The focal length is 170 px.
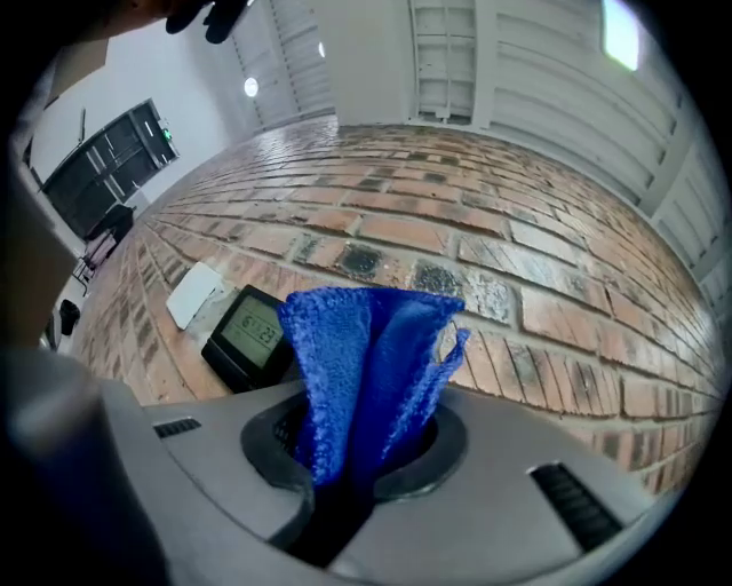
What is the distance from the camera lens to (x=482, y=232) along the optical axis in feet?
0.60

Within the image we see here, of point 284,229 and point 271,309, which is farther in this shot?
point 284,229

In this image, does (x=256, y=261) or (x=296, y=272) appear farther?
(x=256, y=261)

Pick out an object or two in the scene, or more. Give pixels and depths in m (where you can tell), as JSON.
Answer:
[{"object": "cloth", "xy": [360, 372]}, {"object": "panel", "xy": [248, 335], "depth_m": 0.128}]

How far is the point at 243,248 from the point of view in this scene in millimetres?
222

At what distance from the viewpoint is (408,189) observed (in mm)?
253

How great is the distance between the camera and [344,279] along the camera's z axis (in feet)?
0.55

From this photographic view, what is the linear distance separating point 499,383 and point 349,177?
37.8 cm

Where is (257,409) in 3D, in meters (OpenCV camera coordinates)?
(-0.046, 0.049, 0.057)

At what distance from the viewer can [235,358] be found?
0.388 ft

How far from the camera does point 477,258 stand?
0.534 feet

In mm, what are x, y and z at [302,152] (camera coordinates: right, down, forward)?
(-230, -487, 493)

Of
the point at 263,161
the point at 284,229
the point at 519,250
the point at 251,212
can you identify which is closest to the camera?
the point at 519,250

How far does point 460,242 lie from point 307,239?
0.18m

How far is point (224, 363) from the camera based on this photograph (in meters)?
0.12

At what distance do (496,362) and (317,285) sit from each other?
169 mm

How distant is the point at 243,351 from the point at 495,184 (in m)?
0.45

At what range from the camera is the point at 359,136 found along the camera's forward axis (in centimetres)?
52.5
